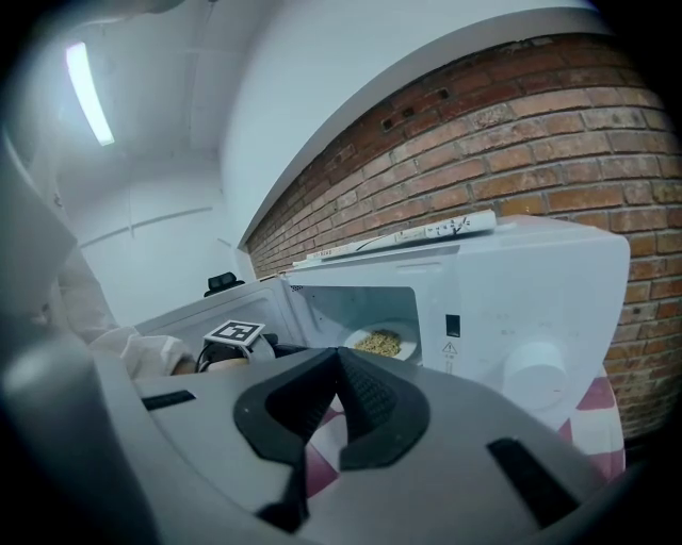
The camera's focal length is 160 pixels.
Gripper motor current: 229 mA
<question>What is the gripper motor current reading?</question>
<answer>229 mA</answer>
<question>Which is closer to where the photo was taken from, the point at (329,274) or the plate at (379,344)? Use a full sentence.</question>
<answer>The point at (329,274) and the plate at (379,344) differ in depth, and the closer of them is the point at (329,274).</answer>
<question>Measure the point at (394,124) to the plate at (379,344), straight line. Use a full sentence.</question>
<answer>The direct distance between the point at (394,124) and the plate at (379,344) works out to 24.5 in.</answer>
<question>in the picture how much farther away the point at (283,240) is than the point at (293,200)
Use a full sentence.</question>
<answer>The depth gap between the point at (293,200) and the farther point at (283,240) is 9.4 in.</answer>
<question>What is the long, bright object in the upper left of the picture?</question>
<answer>It is a ceiling light that is switched on.</answer>
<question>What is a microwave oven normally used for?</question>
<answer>Heating food</answer>
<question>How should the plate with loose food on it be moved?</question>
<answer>Keep it level and move it slowly so that the food doesn't spill.</answer>
